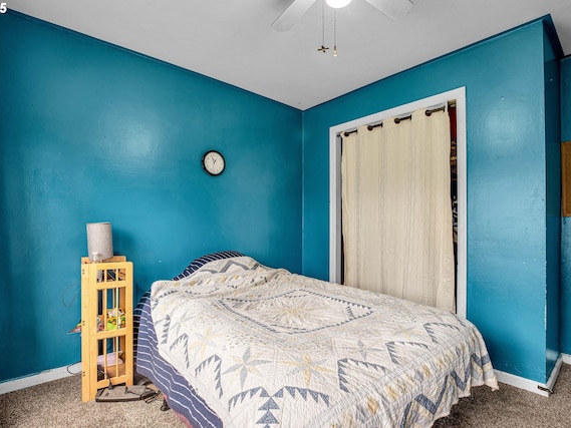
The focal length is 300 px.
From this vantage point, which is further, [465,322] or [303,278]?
[303,278]

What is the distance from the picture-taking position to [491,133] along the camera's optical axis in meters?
2.40

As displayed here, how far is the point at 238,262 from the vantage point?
2.78 metres

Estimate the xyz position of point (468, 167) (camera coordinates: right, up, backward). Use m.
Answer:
(1.51, 0.38, -2.52)

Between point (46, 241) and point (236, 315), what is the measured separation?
152cm

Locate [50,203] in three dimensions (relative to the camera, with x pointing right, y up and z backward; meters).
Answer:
(-1.71, 0.07, -2.19)

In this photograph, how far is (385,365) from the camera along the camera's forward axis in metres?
1.31

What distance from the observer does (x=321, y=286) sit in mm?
2562

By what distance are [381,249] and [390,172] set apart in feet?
2.53

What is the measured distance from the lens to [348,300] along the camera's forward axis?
2138 mm

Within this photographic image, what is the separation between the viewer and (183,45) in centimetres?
248

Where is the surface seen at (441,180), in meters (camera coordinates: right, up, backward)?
(1.35, 0.29, -2.66)

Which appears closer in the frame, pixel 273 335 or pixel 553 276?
pixel 273 335

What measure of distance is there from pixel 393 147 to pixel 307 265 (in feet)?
5.79

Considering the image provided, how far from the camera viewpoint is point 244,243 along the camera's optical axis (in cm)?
334

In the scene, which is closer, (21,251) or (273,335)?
(273,335)

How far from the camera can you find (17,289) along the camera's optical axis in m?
2.06

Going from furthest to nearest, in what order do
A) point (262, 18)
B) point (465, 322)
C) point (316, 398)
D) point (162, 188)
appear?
point (162, 188)
point (262, 18)
point (465, 322)
point (316, 398)

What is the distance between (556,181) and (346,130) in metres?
1.92

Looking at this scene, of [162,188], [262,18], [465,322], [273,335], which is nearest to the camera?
[273,335]

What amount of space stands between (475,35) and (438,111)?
1.96 ft

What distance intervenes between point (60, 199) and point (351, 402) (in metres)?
2.35

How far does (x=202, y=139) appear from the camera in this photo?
9.86 ft
